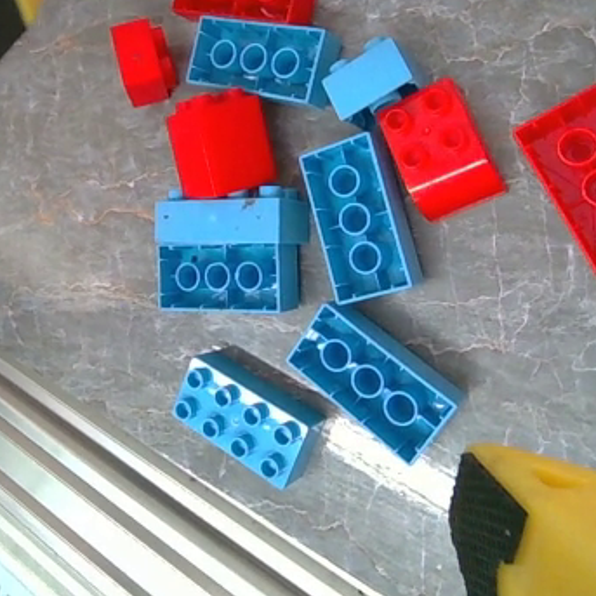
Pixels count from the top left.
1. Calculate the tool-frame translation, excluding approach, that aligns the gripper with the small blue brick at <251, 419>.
17 mm right / 137 mm down
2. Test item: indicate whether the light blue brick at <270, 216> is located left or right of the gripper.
right
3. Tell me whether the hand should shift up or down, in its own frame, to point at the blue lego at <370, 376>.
down
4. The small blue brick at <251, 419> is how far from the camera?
~298 mm
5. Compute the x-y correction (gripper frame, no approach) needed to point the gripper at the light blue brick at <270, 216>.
24 mm right / 50 mm down
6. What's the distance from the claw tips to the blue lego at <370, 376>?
~194 mm
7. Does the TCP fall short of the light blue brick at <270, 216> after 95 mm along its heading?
yes
